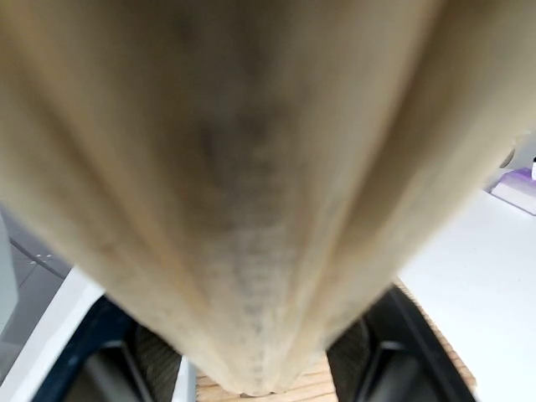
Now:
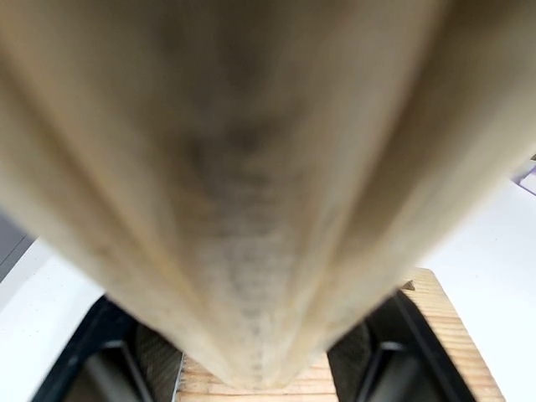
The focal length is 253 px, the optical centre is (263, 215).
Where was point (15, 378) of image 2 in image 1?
out of view
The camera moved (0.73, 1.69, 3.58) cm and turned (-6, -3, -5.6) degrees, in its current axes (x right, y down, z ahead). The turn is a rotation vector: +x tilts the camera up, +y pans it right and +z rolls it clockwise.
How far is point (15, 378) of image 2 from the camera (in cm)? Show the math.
In image 1: out of view, so can't triangulate
Estimated depth ≈ 15.2 cm
